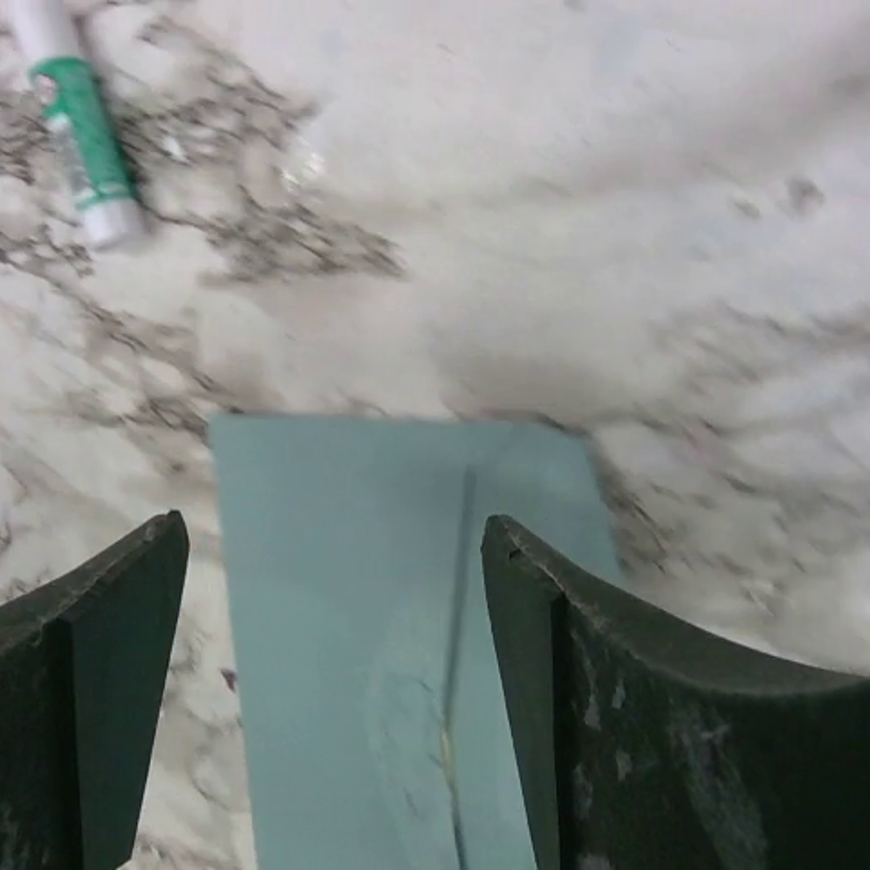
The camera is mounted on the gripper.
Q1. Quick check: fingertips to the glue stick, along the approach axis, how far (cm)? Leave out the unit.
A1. 15.9

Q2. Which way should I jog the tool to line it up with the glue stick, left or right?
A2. left

